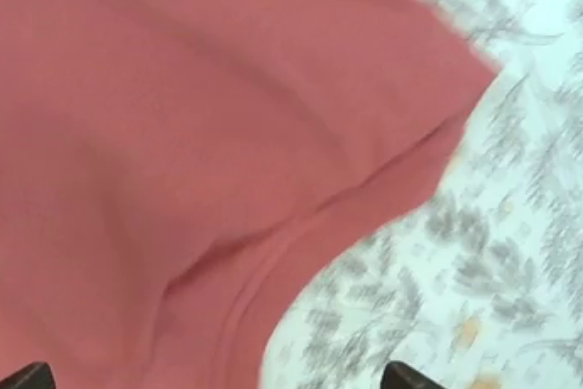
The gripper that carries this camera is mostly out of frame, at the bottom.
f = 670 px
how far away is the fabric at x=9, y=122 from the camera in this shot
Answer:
30.5 cm
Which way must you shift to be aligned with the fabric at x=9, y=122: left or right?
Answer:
left
